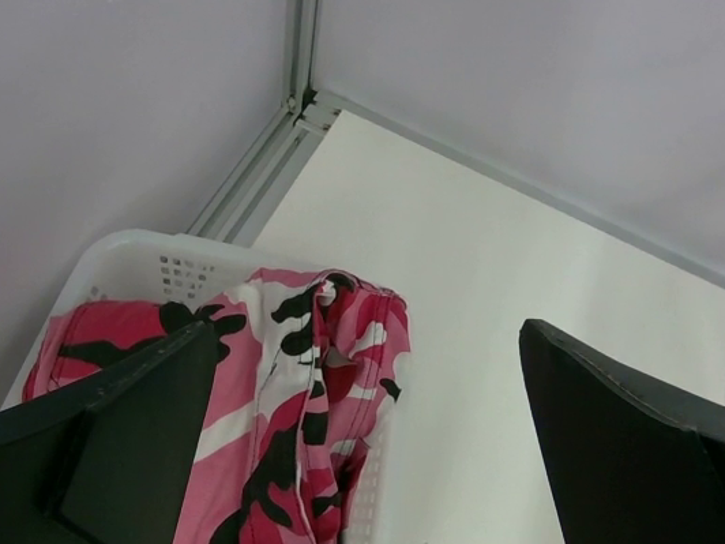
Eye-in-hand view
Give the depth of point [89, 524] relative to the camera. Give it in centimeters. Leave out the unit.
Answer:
8.5
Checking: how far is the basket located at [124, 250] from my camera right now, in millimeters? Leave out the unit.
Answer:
419
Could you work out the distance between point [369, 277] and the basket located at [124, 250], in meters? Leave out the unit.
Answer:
0.239
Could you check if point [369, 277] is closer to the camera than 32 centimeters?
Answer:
no
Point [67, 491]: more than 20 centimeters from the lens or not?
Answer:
no
